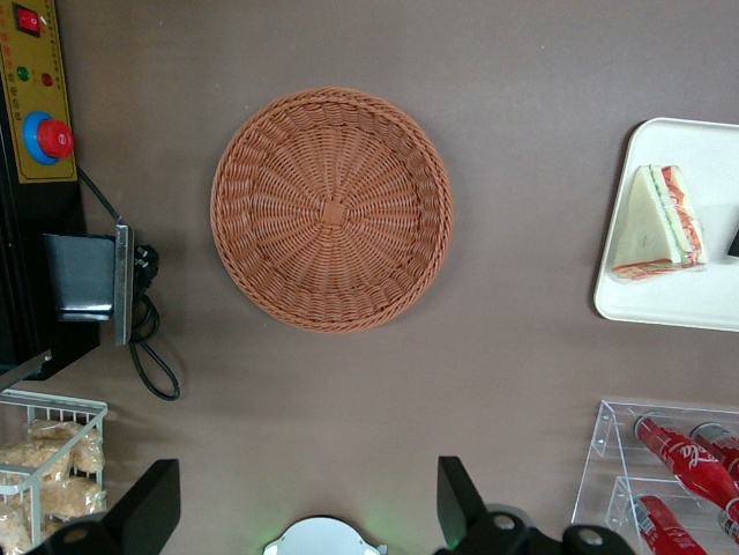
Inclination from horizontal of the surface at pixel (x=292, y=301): 54°
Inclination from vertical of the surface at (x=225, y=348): 90°
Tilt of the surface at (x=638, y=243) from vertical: 4°
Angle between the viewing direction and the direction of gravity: 14°
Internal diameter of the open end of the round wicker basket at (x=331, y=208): 276 mm
